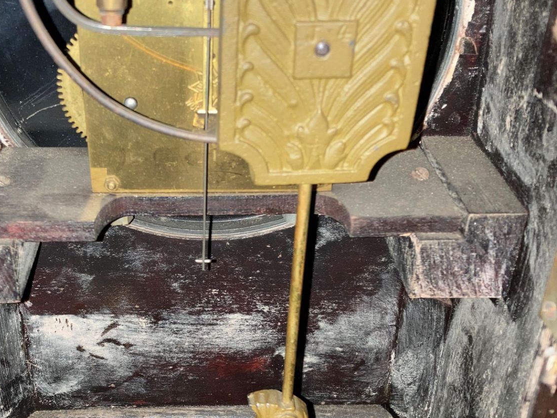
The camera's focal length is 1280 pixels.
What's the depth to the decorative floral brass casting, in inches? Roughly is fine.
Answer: 15 inches
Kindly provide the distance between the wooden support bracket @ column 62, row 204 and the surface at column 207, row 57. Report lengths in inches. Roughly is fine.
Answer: 3 inches
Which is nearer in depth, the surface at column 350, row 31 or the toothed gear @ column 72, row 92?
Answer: the surface at column 350, row 31
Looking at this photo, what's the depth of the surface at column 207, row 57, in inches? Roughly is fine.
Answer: 18 inches
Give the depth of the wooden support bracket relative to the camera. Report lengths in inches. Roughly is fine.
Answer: 19 inches
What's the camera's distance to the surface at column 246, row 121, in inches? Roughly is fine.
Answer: 16 inches
